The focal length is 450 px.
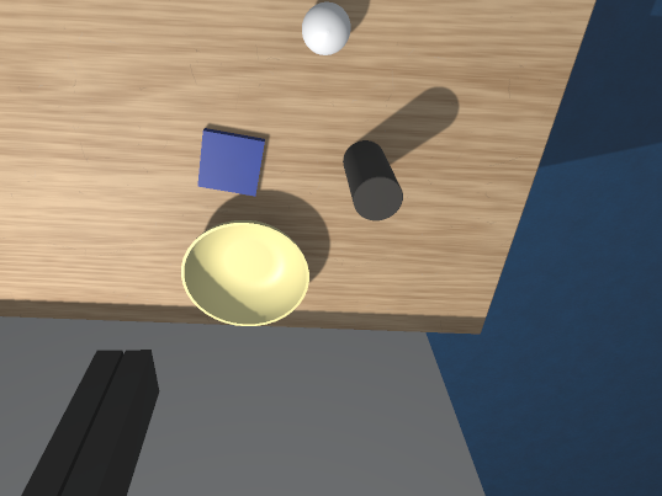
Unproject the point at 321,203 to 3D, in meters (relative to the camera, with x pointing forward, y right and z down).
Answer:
(0.473, -0.011, -0.047)

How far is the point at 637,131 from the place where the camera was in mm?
1257

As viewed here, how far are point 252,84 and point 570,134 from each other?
3.629ft

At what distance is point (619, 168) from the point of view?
1.31m

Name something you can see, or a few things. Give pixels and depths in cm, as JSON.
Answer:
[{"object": "ball", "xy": [326, 28], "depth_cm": 34.6}, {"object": "cylinder", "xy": [371, 181], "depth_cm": 36.8}, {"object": "tile", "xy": [229, 161], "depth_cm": 43.1}, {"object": "bowl", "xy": [245, 273], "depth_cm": 51.0}]

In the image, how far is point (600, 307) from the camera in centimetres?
158.9

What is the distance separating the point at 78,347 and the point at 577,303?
1486 mm

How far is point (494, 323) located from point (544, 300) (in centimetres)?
16.8

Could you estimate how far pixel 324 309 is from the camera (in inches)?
21.71

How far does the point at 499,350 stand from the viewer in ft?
5.47

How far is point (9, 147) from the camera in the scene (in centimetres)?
41.2

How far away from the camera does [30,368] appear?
2.178 ft

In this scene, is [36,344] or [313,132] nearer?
[313,132]

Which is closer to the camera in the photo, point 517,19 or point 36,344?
point 517,19

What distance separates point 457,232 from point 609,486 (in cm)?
226.2

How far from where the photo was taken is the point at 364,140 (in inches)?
17.23

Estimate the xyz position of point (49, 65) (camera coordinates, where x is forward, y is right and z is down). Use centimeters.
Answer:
(37.6, -25.1, -16.3)
